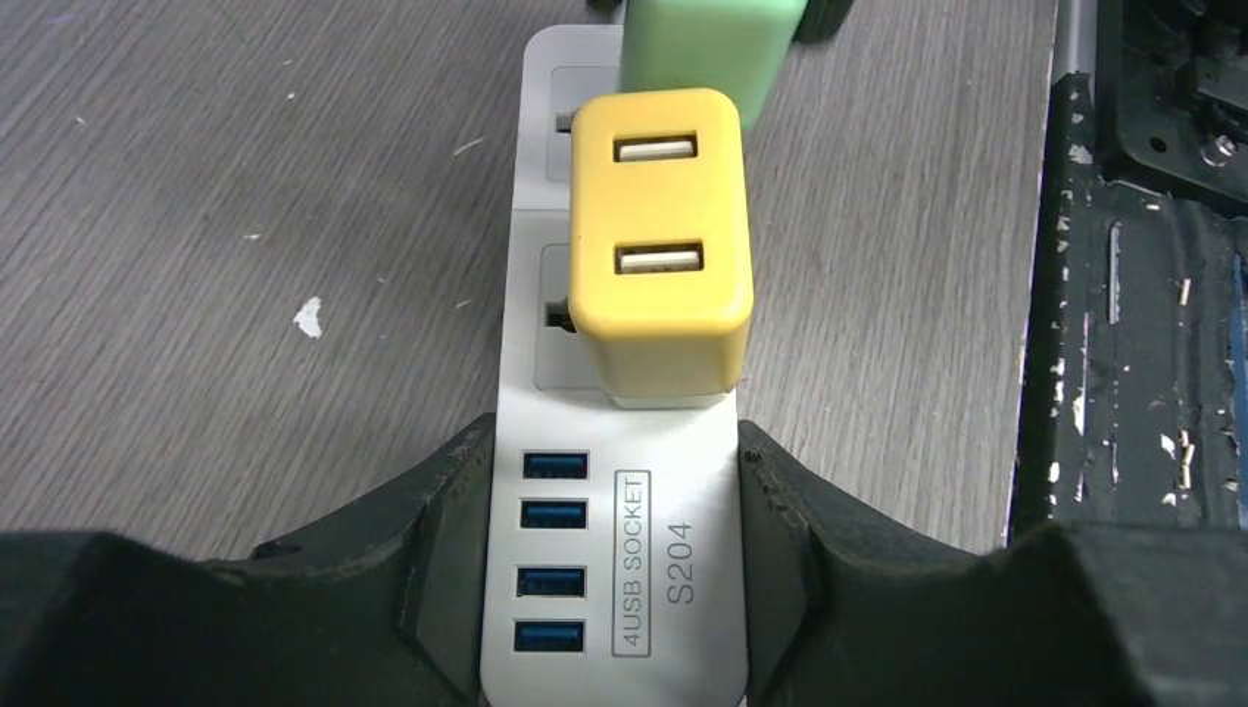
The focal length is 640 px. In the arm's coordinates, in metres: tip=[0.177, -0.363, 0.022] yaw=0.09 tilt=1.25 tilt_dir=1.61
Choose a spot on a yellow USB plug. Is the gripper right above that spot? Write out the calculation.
Yellow USB plug: at (661, 286)
Going straight down, the gripper lands at: (613, 433)
Offset right in the picture ~ -0.002 m
Offset up in the picture ~ 0.004 m
Picture right, in the arm's axes = (cos(yaw), sin(yaw)) = (cos(0.09), sin(0.09)) = (0.996, 0.090)
Picture up, in the arm's axes = (-sin(yaw), cos(yaw)) = (-0.090, 0.996)
Move = offset right * picture right + offset up * picture up = -0.002 * (0.996, 0.090) + 0.004 * (-0.090, 0.996) = (-0.002, 0.004) m
New position = tip + move = (0.177, -0.363) + (-0.002, 0.004) = (0.175, -0.359) m
Distance to move = sqrt((-0.002)**2 + 0.004**2) = 0.004 m
Lined up (within 0.02 m)? 0.004 < 0.02, so yes
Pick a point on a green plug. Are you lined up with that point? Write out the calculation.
Green plug: at (699, 43)
Going straight down, the gripper lands at: (613, 433)
Offset right in the picture ~ 0.003 m
Offset up in the picture ~ 0.039 m
Picture right, in the arm's axes = (cos(yaw), sin(yaw)) = (cos(0.09), sin(0.09)) = (0.996, 0.090)
Picture up, in the arm's axes = (-sin(yaw), cos(yaw)) = (-0.090, 0.996)
Move = offset right * picture right + offset up * picture up = 0.003 * (0.996, 0.090) + 0.039 * (-0.090, 0.996) = (-0.001, 0.039) m
New position = tip + move = (0.177, -0.363) + (-0.001, 0.039) = (0.176, -0.324) m
Distance to move = sqrt((-0.001)**2 + 0.039**2) = 0.039 m
Lined up (within 0.02 m)? 0.039 >= 0.02, so no
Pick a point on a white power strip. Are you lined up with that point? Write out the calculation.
White power strip: at (612, 629)
Going straight down, the gripper lands at: (613, 433)
Offset right in the picture ~ -0.003 m
Offset up in the picture ~ -0.041 m
Picture right, in the arm's axes = (cos(yaw), sin(yaw)) = (cos(0.09), sin(0.09)) = (0.996, 0.090)
Picture up, in the arm's axes = (-sin(yaw), cos(yaw)) = (-0.090, 0.996)
Move = offset right * picture right + offset up * picture up = -0.003 * (0.996, 0.090) + (-0.041) * (-0.090, 0.996) = (0.001, -0.041) m
New position = tip + move = (0.177, -0.363) + (0.001, -0.041) = (0.178, -0.404) m
Distance to move = sqrt(0.001**2 + (-0.041)**2) = 0.041 m
Lined up (within 0.02 m)? 0.041 >= 0.02, so no
